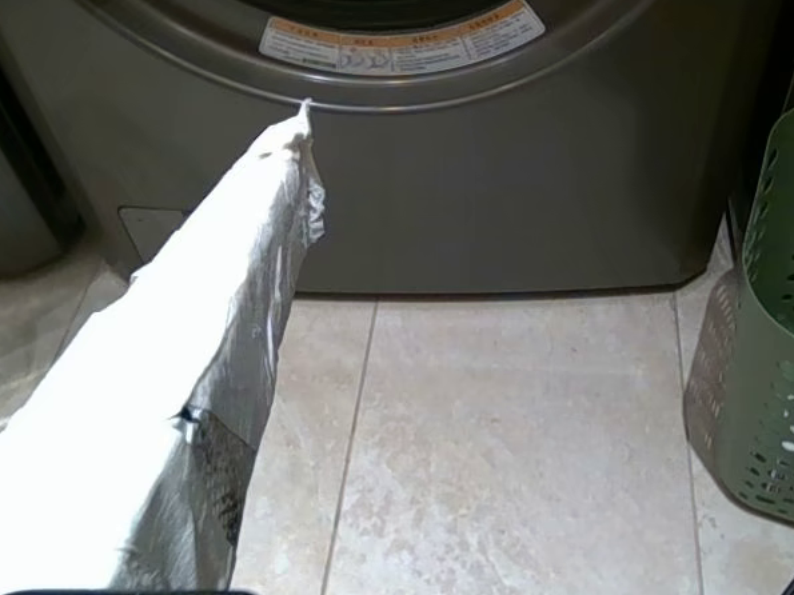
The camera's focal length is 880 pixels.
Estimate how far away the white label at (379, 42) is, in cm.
76.2
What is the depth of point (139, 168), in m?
0.84
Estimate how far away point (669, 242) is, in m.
0.93
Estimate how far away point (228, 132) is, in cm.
79.5
